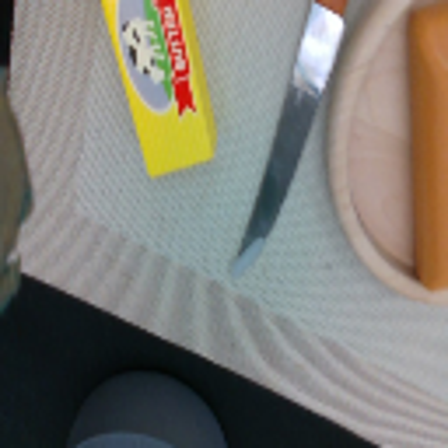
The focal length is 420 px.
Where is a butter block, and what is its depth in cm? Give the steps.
Location: (159, 50)
Opposite edges: (128, 89), (199, 70)
Span in the image = sqrt((199 - 128)^2 + (89 - 70)^2) = 73 px
True span: about 3.7 cm
Distance = focal length * true span / span in the image = 420 * 3.7 / 73 = 21.3 cm
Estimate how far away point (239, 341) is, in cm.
28.6
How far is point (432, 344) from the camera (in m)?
0.306
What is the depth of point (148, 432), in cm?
26.5
